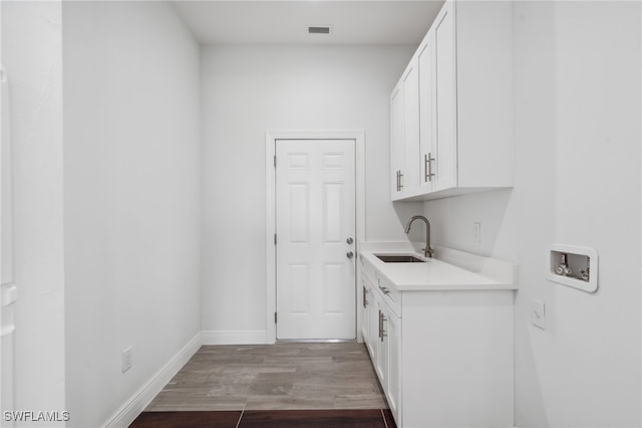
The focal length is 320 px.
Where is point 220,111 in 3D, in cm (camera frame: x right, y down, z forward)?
(-99, -101, 310)

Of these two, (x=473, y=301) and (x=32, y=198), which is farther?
(x=473, y=301)

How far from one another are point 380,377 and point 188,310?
1713 millimetres

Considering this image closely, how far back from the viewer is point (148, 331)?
6.93 feet

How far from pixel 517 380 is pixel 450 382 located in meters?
0.36

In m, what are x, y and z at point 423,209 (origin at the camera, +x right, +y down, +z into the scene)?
(1.02, -0.04, 3.13)

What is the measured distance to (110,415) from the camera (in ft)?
5.65

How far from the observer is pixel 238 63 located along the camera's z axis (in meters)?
3.10

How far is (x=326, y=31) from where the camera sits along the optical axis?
2875 millimetres

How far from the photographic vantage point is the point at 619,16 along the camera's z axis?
113cm

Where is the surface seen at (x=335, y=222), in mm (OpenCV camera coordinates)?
(144, 84, 3123)

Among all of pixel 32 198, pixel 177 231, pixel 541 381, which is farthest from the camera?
pixel 177 231

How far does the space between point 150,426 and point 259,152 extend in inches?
89.3

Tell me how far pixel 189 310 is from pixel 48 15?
97.8 inches

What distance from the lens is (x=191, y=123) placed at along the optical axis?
112 inches

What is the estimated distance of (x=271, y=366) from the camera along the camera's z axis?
2578mm

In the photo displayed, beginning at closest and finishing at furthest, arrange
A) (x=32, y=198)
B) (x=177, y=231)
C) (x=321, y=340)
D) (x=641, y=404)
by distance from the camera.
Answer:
(x=32, y=198) → (x=641, y=404) → (x=177, y=231) → (x=321, y=340)

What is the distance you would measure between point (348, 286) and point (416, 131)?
1.61m

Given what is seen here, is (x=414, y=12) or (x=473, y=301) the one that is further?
(x=414, y=12)

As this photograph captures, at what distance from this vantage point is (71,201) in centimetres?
143

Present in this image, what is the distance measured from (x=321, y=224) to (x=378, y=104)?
1306mm

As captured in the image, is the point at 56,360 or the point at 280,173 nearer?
the point at 56,360

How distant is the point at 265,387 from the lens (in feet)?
7.40
